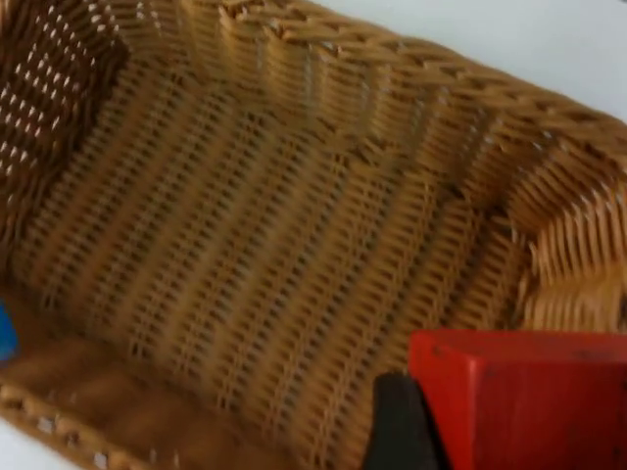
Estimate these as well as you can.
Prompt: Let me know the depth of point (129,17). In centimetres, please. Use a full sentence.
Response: In this image, the depth of point (129,17) is roughly 29 centimetres.

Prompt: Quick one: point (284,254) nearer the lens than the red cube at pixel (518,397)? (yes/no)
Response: no

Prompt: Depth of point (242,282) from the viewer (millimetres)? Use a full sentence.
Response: The distance between the lens and point (242,282) is 277 millimetres.

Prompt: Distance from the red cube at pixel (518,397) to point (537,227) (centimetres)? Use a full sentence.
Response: As the crow flies, point (537,227) to the red cube at pixel (518,397) is 18 centimetres.

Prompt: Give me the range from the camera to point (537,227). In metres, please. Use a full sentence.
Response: The camera is separated from point (537,227) by 0.26 metres.

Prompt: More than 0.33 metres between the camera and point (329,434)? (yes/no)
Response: no

